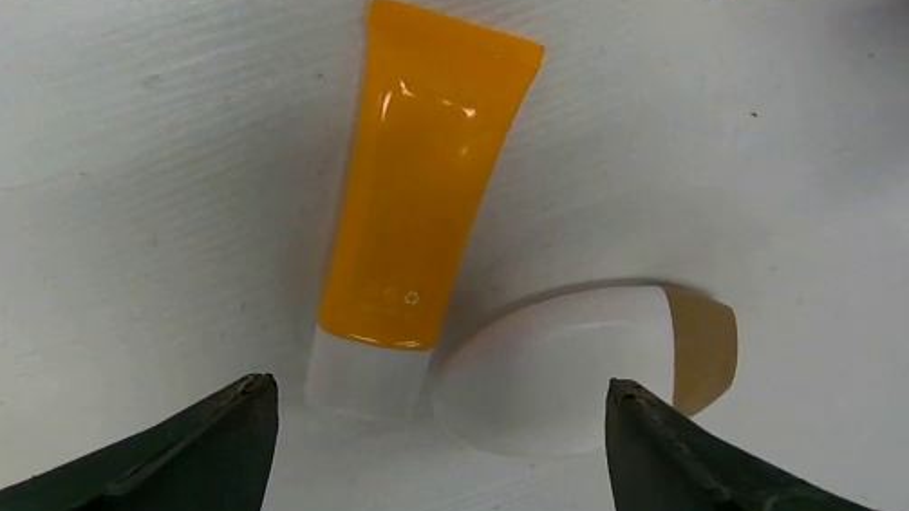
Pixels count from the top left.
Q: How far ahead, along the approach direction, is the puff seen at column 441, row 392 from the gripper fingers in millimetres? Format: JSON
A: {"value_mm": 44}
